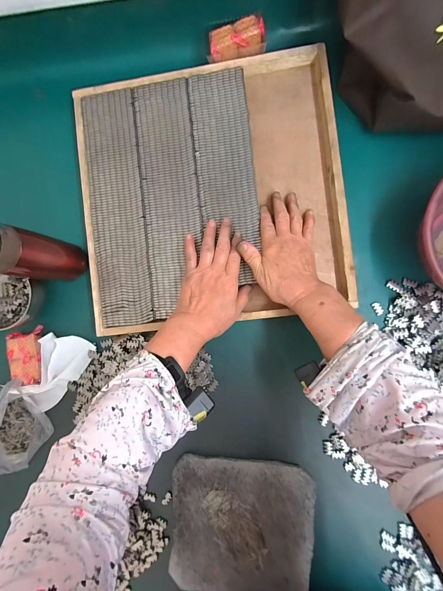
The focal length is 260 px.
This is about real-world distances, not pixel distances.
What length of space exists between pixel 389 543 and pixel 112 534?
41.2cm

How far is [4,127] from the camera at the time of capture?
540 millimetres

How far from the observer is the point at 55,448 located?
0.823 ft

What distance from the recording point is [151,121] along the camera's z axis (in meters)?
0.41

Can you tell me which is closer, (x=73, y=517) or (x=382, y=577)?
(x=73, y=517)

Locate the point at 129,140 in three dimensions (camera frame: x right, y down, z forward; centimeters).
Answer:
(-14.6, -24.6, 41.2)

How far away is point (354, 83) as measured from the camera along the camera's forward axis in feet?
1.28

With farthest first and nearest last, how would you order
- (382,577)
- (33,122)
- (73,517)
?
(33,122), (382,577), (73,517)

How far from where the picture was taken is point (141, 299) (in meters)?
0.41

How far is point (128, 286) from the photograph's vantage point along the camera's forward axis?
41.0 cm

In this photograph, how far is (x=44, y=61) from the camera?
0.43 meters

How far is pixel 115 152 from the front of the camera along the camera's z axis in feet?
1.36

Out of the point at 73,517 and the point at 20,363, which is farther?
the point at 20,363

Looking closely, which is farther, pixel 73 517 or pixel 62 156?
pixel 62 156

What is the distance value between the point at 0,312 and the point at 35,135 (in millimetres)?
407

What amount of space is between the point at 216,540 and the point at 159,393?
312 millimetres

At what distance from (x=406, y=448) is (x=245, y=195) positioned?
0.36 metres

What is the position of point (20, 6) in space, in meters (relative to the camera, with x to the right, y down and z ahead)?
(-0.273, -0.393, 0.353)

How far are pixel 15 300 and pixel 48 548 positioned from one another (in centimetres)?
36.9

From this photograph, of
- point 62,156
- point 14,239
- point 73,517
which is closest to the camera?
point 73,517

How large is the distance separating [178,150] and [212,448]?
0.48 metres

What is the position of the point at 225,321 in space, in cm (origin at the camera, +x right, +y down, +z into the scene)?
(0.5, 3.6, 35.4)

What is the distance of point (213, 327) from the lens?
0.35 m
